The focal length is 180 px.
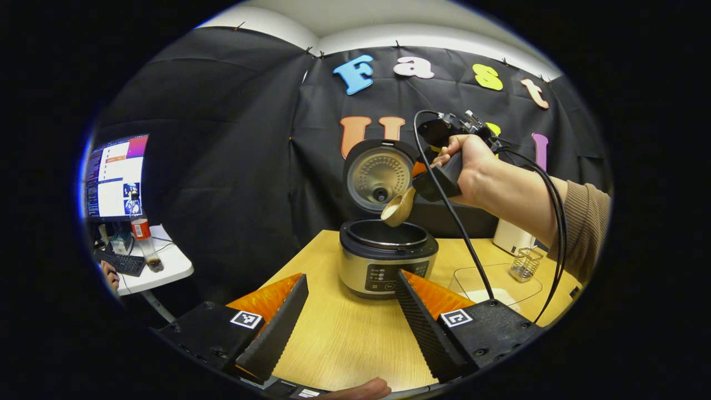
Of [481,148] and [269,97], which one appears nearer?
[481,148]

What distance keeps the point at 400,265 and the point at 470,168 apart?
0.214 metres

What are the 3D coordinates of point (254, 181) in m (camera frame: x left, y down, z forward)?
(0.464, -0.108, 0.715)

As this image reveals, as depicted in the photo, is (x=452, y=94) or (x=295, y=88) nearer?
(x=452, y=94)

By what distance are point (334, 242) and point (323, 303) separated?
0.382 meters

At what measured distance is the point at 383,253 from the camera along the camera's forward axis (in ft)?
0.972

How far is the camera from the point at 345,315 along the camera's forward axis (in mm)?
272

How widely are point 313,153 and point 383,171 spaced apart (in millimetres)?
483

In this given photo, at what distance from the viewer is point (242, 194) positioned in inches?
26.78

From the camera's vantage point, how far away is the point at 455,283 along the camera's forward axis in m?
0.369

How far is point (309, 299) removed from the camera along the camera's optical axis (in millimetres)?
313

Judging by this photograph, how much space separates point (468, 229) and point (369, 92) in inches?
36.27

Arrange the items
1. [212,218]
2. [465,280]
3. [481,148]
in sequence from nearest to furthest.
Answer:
[481,148] < [465,280] < [212,218]

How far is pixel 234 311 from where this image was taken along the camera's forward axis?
0.205ft

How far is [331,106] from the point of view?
80.7 cm

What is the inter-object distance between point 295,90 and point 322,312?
1.134m

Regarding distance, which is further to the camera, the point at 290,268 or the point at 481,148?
the point at 290,268

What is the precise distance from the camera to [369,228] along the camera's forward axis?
16.53 inches

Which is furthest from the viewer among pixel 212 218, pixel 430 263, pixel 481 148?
pixel 212 218

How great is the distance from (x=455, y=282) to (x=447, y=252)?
0.750ft

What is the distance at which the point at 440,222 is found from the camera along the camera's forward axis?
730mm

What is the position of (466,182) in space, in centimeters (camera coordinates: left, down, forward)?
(-13.0, -2.6, 17.6)

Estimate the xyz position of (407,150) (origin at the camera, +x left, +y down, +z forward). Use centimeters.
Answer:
(-13.4, -14.7, 41.2)
